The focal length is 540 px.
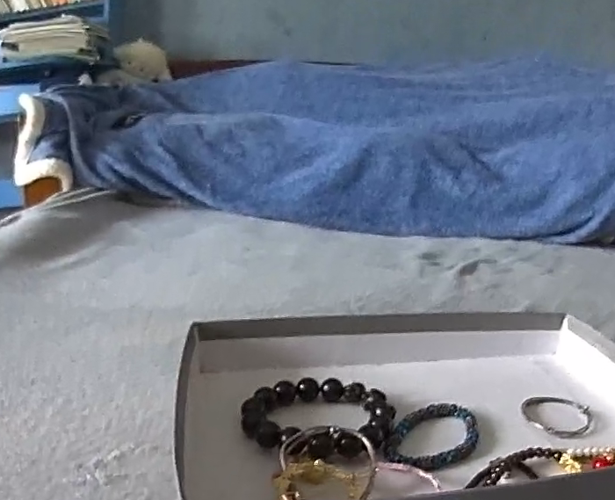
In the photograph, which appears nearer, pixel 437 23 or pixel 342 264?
pixel 342 264

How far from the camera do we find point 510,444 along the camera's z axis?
27.8 centimetres

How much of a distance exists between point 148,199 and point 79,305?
520 mm

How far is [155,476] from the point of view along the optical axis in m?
0.238

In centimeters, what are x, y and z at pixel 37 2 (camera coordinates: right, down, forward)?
(-79.6, -81.9, 141.6)

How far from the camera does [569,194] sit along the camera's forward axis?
916 millimetres

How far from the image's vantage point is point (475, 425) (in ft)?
0.946

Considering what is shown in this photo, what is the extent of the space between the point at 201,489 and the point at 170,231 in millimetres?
584

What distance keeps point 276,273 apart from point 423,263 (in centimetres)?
19.8

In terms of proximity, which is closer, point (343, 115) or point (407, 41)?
point (343, 115)

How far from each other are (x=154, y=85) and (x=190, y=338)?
1.114 m

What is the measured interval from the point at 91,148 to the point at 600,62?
176.5 cm

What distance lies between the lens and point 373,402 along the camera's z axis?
302 mm

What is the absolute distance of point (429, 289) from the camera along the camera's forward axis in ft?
1.819

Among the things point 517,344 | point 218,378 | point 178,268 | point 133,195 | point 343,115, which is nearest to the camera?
point 218,378

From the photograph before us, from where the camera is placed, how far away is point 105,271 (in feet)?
1.880

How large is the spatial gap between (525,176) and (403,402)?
0.772 metres

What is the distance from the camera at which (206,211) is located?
945 mm

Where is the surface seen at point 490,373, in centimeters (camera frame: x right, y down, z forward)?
(13.2, 8.3, 36.5)

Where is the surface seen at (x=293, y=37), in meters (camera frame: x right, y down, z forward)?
(-0.034, -0.699, 1.674)

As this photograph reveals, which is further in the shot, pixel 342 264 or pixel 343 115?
pixel 343 115

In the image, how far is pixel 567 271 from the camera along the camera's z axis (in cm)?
69.3

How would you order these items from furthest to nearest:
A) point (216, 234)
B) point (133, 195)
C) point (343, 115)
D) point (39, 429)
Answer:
point (343, 115), point (133, 195), point (216, 234), point (39, 429)
